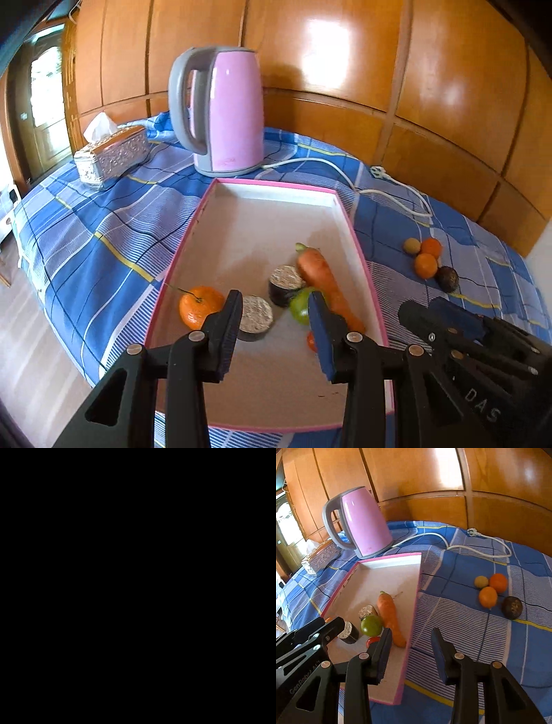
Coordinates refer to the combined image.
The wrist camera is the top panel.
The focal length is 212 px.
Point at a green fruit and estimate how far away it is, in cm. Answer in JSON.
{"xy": [299, 307], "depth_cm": 16.2}
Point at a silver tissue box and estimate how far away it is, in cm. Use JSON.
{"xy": [110, 159], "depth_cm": 31.8}
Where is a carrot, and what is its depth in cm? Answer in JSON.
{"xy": [322, 276], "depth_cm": 18.8}
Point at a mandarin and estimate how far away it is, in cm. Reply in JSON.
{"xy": [200, 305], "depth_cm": 14.7}
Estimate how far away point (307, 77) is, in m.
0.38
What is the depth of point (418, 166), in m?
0.41
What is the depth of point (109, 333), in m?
0.14
